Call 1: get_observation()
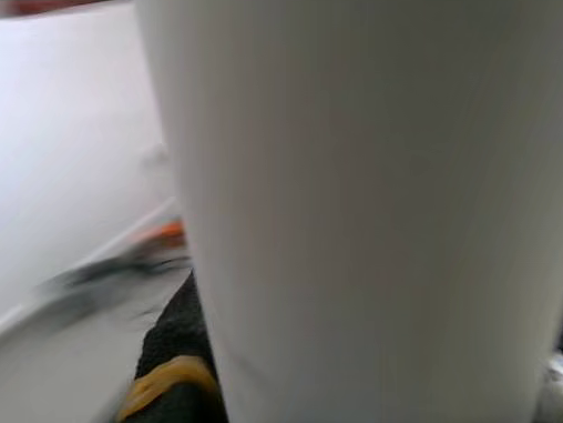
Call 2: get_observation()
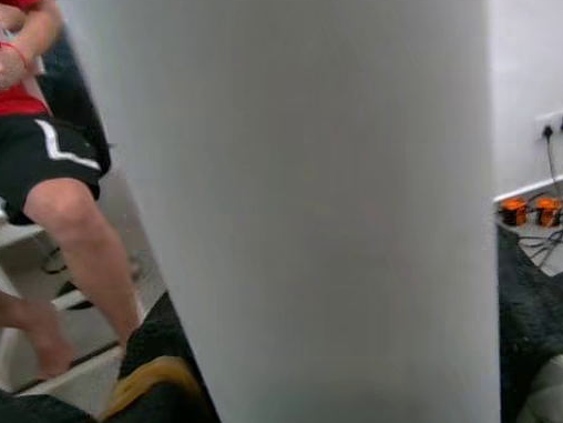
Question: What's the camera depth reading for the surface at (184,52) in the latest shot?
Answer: Its depth is about 68 mm.

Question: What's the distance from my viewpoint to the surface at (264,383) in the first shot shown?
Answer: 62 mm.

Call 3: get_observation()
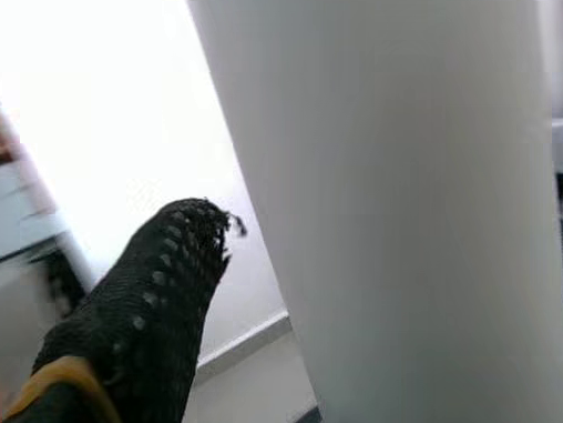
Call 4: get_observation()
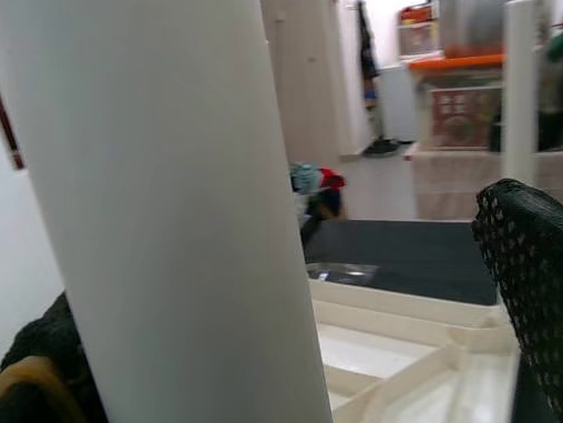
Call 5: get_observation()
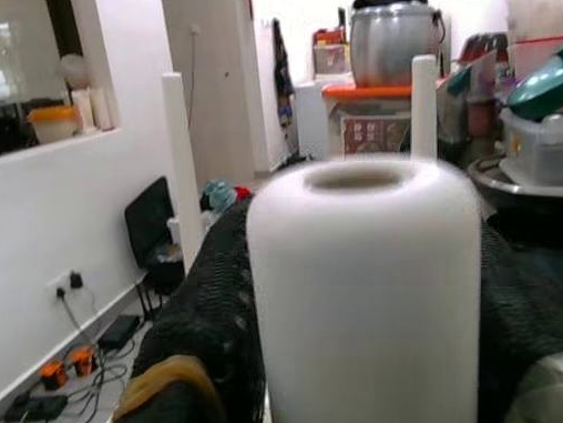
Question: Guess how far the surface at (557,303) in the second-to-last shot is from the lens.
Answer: I'd say 68 mm.

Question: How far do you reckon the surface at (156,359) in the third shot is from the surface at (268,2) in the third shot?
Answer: ~49 mm

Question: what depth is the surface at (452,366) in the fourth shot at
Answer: About 490 mm from the camera.

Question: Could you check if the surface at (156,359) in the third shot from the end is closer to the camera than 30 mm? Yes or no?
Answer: no

